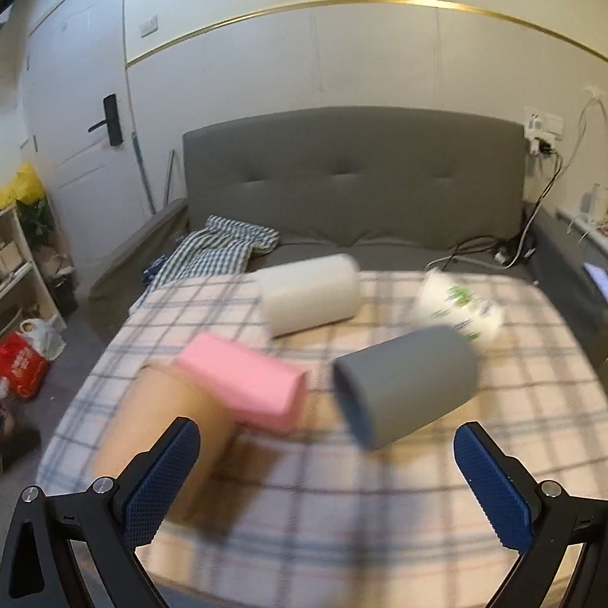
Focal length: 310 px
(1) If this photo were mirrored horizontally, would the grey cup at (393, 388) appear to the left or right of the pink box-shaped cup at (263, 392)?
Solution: left
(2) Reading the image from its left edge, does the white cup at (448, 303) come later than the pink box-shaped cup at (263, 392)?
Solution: yes
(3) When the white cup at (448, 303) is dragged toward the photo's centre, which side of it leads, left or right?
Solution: left
